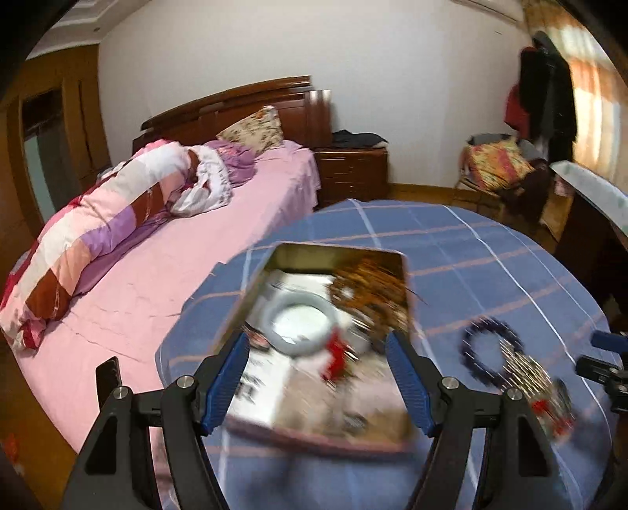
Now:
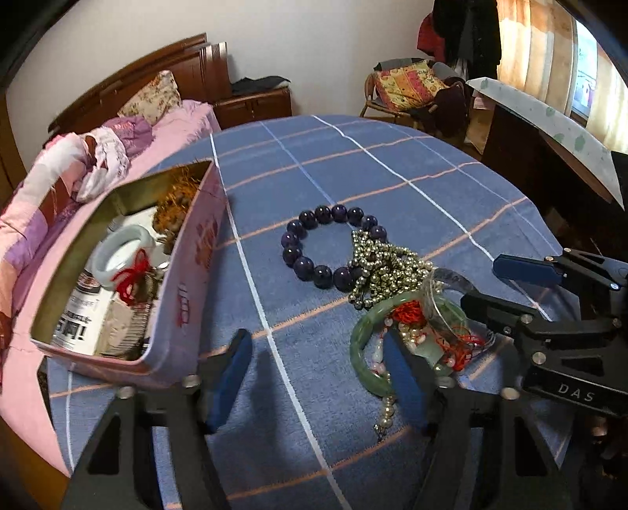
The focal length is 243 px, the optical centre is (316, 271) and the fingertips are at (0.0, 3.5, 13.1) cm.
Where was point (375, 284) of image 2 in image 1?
[523, 386]
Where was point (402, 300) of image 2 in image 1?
[538, 398]
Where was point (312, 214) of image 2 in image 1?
[479, 324]
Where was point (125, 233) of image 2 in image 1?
[298, 297]
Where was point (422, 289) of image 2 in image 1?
[547, 392]
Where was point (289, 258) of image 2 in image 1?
[466, 361]
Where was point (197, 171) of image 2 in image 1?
[386, 261]
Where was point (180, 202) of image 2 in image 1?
[379, 291]
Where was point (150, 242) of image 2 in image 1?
[336, 317]
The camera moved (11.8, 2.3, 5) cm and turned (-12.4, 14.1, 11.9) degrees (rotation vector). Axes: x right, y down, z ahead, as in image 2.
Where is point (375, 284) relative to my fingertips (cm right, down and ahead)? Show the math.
Same point in image 1: (523, 386)
Lens distortion: too large to triangulate
Depth by eye: about 14.8 cm
Right of the camera = (x - centre x) * depth / focal length = (375 - 316) * 14.8 / 243 = 3.6 cm
Down from the camera = (y - centre y) * depth / focal length = (284 - 271) * 14.8 / 243 = 0.8 cm
Offset = (right, down, depth) - fingertips = (3.6, 0.8, 14.8) - (0.0, 3.5, 13.1) = (3.6, -2.7, 1.7) cm
Would closing now pinch that exact spot? no
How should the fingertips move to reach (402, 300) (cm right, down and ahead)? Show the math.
Same point in image 1: (538, 398)
Lens distortion: too large to triangulate
Depth by eye: about 12.8 cm
Right of the camera: about 4.8 cm
Down from the camera: about 1.6 cm
Offset = (right, down, depth) - fingertips = (4.8, 1.6, 12.8) - (0.0, 3.5, 13.1) = (4.8, -1.9, -0.3) cm
Would closing now pinch that exact spot? no
